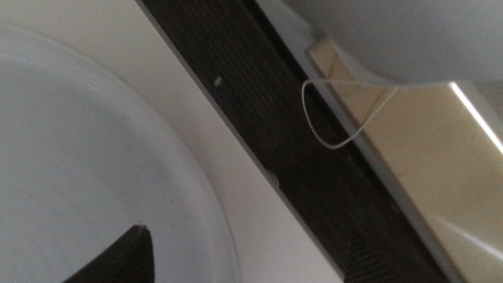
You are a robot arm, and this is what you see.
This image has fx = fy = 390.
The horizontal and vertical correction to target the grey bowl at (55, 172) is 6.9 cm left and 1.6 cm up.
